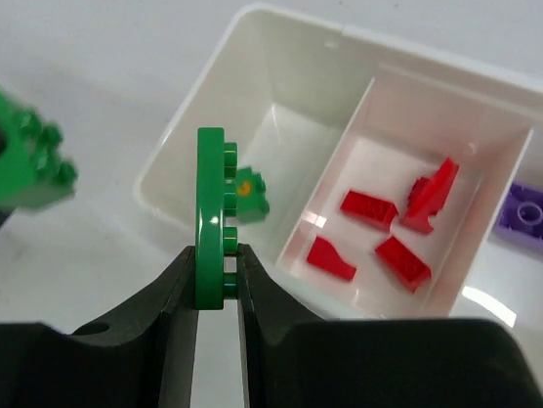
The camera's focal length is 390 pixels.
Need the lego at <411, 271>'s length. Answer in inches.
Answer:
1.3 inches
Before I do anything, I need to know how wide the lego at <411, 271> is. Answer in inches.
Answer:
0.7 inches
What depth does the camera see the purple brick at <520, 219> at, in inches?
Answer:
8.8 inches
How far from the camera would you say the lego at <411, 271> is, in inches?
Answer:
9.2 inches
